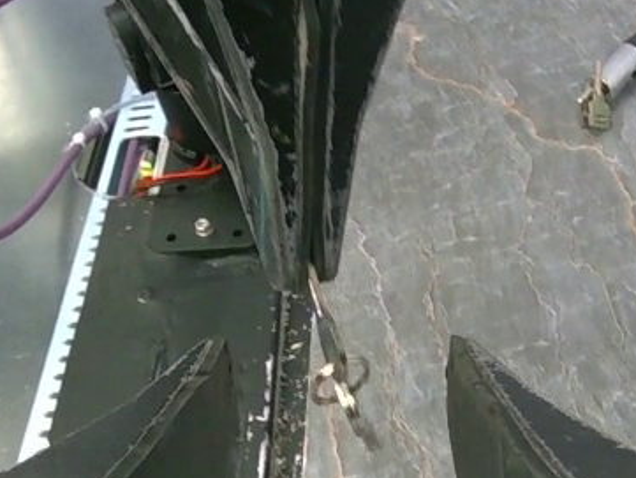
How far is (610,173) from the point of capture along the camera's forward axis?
0.45m

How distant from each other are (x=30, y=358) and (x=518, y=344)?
264 millimetres

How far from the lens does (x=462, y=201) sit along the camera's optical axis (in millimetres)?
450

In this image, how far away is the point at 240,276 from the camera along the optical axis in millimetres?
437

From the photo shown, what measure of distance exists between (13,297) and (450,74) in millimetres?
316

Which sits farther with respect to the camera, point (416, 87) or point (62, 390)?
point (416, 87)

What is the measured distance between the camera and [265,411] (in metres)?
0.38

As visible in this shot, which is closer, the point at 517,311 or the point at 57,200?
the point at 517,311

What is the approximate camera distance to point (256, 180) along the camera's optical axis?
0.498 feet

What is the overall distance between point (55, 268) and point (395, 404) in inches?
8.84

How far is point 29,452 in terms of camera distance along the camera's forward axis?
38.5cm

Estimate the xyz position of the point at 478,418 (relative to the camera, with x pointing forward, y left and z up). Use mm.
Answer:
(110, -24, -26)

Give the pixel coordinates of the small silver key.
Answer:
[325, 334]

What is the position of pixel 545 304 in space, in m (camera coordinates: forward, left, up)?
(0.396, -0.120, -0.035)

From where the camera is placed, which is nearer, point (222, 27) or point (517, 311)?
point (222, 27)

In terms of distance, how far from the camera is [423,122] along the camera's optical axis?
49.7 centimetres

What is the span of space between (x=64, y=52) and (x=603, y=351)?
0.46 meters

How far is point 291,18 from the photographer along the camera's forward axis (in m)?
0.12
